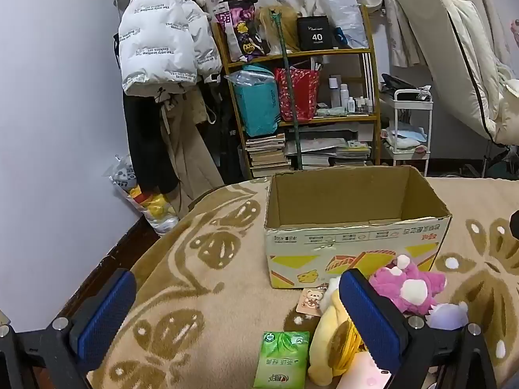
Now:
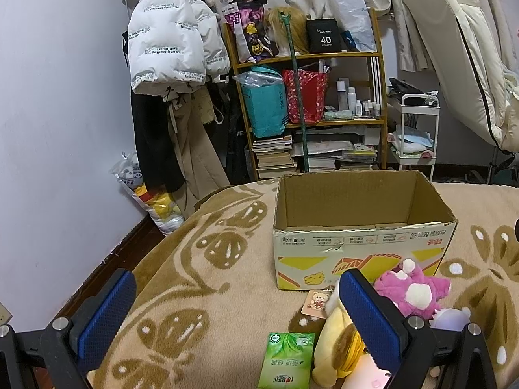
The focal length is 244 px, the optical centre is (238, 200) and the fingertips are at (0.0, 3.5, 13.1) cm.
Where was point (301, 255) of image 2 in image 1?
[293, 254]
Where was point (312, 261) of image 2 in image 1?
[305, 259]
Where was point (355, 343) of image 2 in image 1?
[350, 341]
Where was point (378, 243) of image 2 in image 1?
[371, 240]
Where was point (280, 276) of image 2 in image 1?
[274, 275]
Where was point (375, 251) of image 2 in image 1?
[368, 248]
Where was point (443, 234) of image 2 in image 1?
[437, 228]
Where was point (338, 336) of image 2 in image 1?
[332, 334]
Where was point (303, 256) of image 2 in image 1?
[295, 255]
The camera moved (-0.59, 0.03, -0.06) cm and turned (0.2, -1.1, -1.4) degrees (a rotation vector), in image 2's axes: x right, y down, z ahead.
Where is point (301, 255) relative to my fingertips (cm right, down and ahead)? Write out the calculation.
Match in image 1: (293, 254)
Lens distortion: small
Without the rotation = (293, 254) rotated by (-0.2, 1.1, 1.4) degrees = (297, 257)
Parallax in x = 297 − 301 = -4 px, too small to triangulate
Estimated depth ≈ 27.9 cm
Right of the camera ≈ 7.6 cm
Down from the camera ≈ 6.6 cm
From the fingertips = (right, down, depth) − fingertips = (7.6, 6.6, 27.9) − (0.0, 3.5, 13.1) = (7.6, 3.1, 14.8) cm
Between the fingers? no
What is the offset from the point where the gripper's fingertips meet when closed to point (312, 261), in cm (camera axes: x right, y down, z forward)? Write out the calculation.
Match in image 1: (305, 259)
Lens distortion: small
Without the rotation = (305, 259) rotated by (-0.2, 1.1, 1.4) degrees = (309, 262)
Parallax in x = 309 − 312 = -3 px, too small to triangulate
Estimated depth ≈ 28.1 cm
Right of the camera ≈ 9.1 cm
Down from the camera ≈ 7.4 cm
From the fingertips = (right, down, depth) − fingertips = (9.1, 7.4, 28.1) − (0.0, 3.5, 13.1) = (9.1, 3.9, 15.0) cm
Between the fingers? no
